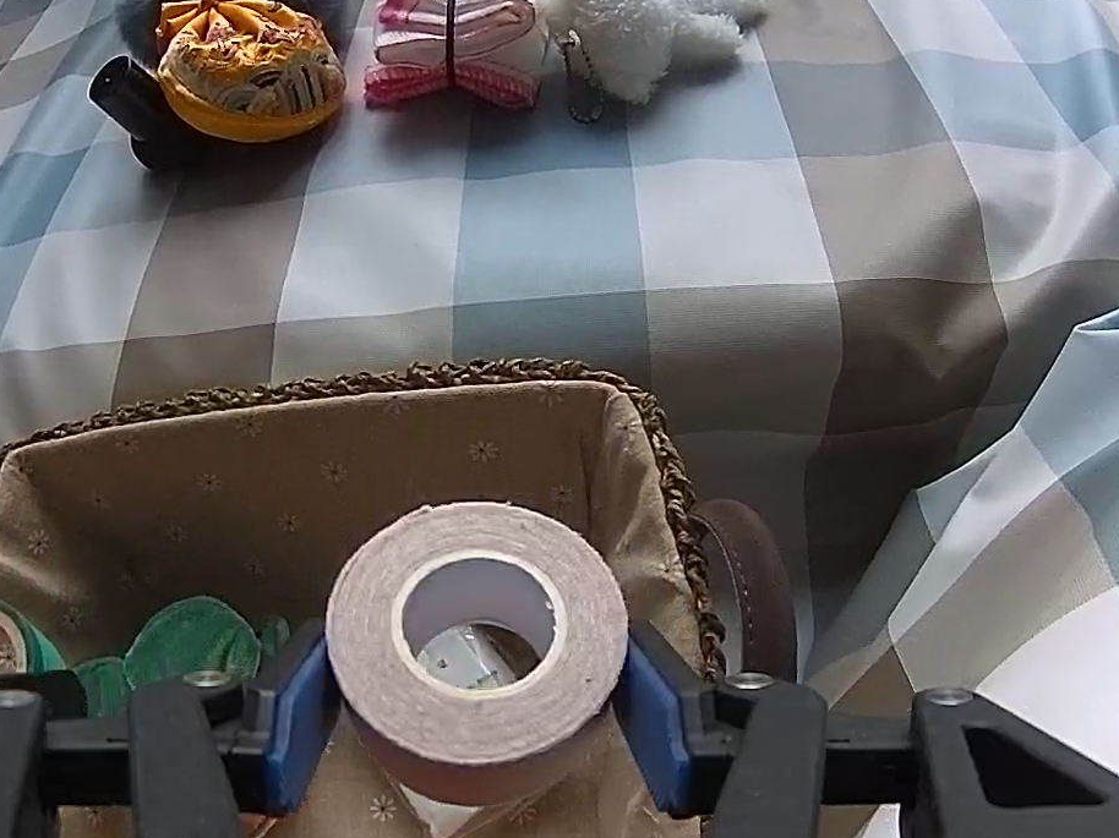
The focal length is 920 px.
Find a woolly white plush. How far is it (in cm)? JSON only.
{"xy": [643, 12], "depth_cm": 32.1}
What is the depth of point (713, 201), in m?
0.31
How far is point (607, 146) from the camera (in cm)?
33.4
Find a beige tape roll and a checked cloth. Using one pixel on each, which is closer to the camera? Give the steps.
Beige tape roll: pixel (453, 564), depth ≈ 14.5 cm
Checked cloth: pixel (1031, 272), depth ≈ 27.3 cm
Comparison: 14.5 < 27.3
Answer: beige tape roll
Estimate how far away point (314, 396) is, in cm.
28.5
